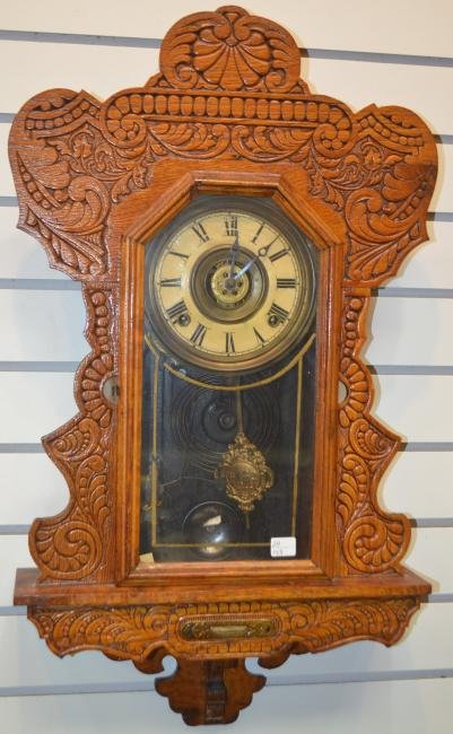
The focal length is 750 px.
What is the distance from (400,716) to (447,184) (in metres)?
0.85

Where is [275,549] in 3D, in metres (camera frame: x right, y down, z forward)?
(0.06, 0.23, 0.95)

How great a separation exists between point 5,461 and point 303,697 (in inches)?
23.5

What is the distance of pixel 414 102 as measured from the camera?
1142 mm

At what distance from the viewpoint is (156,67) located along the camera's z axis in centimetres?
109

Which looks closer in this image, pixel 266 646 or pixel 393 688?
pixel 266 646

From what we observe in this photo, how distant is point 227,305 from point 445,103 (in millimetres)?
518

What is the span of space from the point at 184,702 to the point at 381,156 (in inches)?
32.1

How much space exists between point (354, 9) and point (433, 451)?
0.69m

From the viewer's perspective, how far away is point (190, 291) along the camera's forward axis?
923 mm

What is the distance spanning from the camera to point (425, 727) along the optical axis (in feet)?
3.96

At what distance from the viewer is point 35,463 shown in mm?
1097

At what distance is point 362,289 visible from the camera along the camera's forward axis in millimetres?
942

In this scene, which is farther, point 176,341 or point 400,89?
point 400,89

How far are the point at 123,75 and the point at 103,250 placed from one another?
338mm

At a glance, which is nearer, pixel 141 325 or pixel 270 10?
pixel 141 325

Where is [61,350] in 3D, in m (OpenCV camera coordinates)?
(-0.24, -0.02, 1.09)

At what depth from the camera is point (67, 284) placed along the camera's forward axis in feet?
3.57

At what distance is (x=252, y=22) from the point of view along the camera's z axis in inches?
35.9

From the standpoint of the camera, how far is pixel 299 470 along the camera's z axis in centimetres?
95

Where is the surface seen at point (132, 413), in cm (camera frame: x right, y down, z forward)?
(-11, 6, 91)
